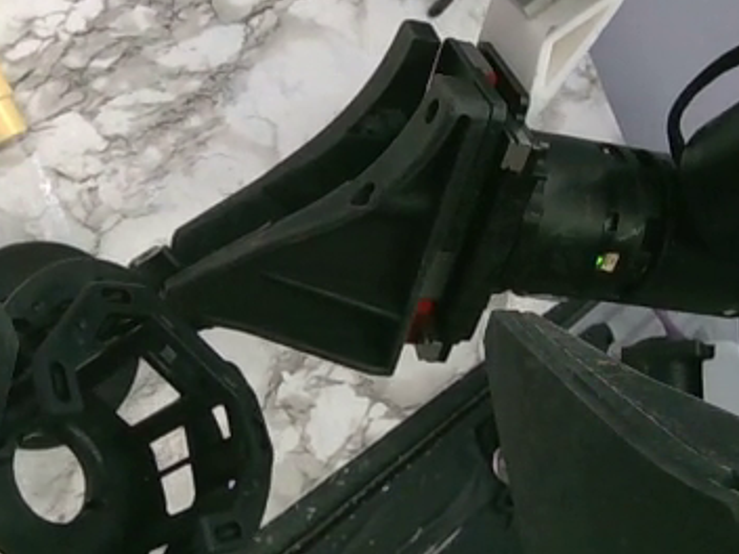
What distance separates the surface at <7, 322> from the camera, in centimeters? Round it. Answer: It's 14cm away.
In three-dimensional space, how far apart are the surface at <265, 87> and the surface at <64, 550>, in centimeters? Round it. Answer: approx 39cm
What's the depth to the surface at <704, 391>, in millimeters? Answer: Approximately 571mm.
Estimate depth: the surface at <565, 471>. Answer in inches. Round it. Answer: The camera is 4in from the surface at <565, 471>.
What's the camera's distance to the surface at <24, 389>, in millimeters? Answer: 205mm from the camera.
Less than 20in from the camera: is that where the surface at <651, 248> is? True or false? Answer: true
